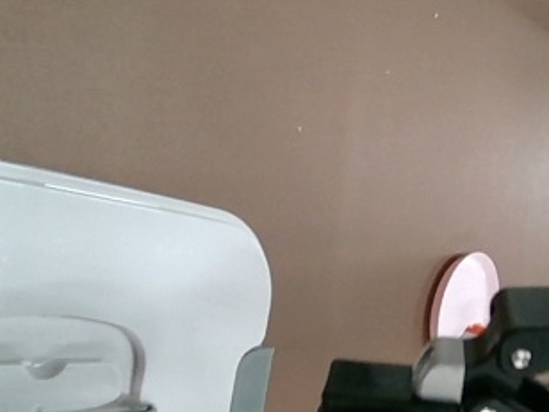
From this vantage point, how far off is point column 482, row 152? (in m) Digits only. 1.001
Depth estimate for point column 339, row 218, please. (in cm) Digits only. 77.2
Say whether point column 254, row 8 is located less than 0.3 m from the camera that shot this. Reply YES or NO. NO
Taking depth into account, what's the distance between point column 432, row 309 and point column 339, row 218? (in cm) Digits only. 25.6
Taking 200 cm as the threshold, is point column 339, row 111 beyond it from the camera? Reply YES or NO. NO
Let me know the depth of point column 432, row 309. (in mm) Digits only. 938
